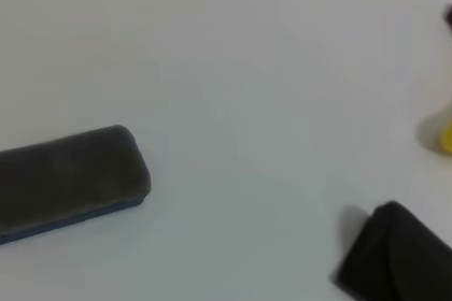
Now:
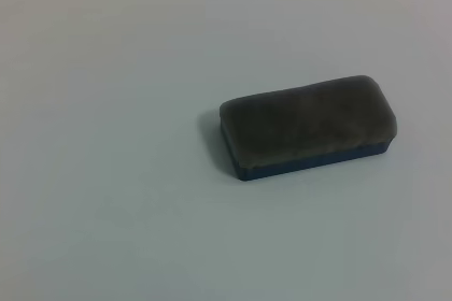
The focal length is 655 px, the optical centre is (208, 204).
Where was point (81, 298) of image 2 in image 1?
out of view
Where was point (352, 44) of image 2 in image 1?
[109, 80]
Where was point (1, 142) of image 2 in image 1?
out of view
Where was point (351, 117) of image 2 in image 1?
[105, 175]
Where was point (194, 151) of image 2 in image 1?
out of view
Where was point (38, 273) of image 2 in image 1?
out of view
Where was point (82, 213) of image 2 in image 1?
out of view
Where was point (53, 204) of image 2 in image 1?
out of view
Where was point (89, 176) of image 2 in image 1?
out of view
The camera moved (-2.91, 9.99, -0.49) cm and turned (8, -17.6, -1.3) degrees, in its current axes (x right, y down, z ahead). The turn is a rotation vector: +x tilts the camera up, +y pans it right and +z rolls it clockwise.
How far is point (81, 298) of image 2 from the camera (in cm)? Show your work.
Match in image 1: out of view, so can't triangulate
Depth ≈ 38.0 cm
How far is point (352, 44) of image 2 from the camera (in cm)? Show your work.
Match in image 1: (109, 80)
Lens distortion: small
Without the rotation = (109, 80) rotated by (-8, 17.6, 1.3) degrees = (314, 174)
Shift in y = 174 - 44 = 130 px
Pixels from centre = 174 - 204 = -30 px
Depth = (focal length * move down - pixels from centre * move ahead) / shift = (655 * 9.99 - (-30) * (-0.49)) / 130 = (6543.45 - 14.7) / 130 = 6528.75 / 130 = 50.2 cm
